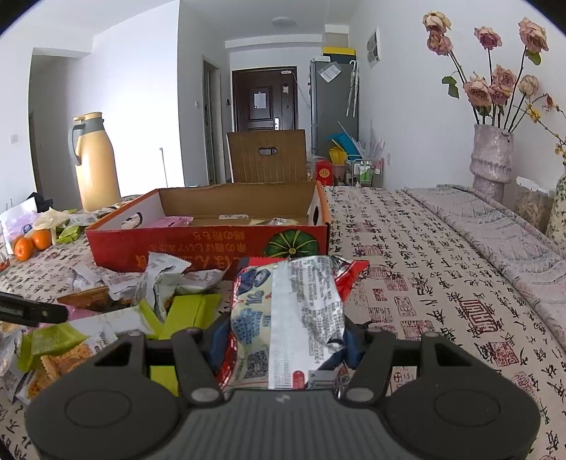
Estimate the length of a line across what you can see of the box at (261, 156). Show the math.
Real span ≈ 37.4 cm
Endpoints: (230, 158), (306, 155)
Span in pixels = √((306 − 230)² + (158 − 155)²) = 76 px
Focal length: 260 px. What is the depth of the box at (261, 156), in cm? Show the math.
Distance = focal length × real span / span in pixels = 260 × 37.4 / 76 = 127.9 cm
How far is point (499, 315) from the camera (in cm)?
21.7
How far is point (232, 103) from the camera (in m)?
4.179
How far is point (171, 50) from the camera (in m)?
2.029
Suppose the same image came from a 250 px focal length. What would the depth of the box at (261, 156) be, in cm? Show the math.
Distance = focal length × real span / span in pixels = 250 × 37.4 / 76 = 123.0 cm
